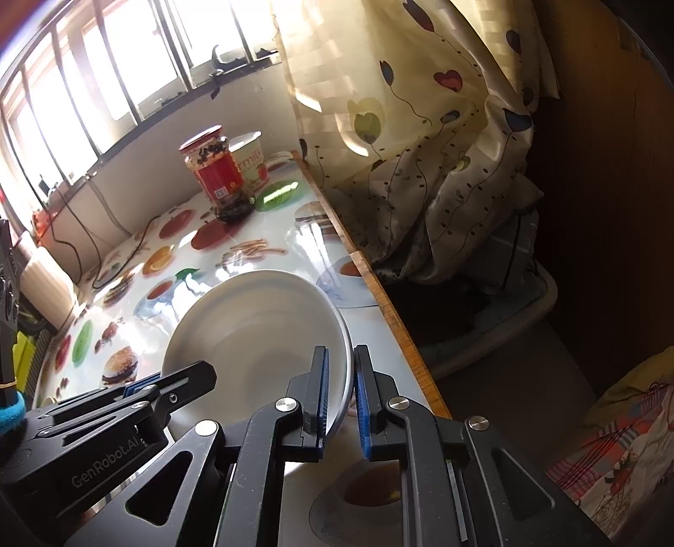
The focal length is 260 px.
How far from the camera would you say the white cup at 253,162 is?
36.3 cm
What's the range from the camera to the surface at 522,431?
47.5 cm
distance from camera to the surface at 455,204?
34.2 cm
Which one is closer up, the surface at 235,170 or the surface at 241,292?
the surface at 241,292
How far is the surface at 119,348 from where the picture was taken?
24.0 cm
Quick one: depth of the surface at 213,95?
37.9 cm
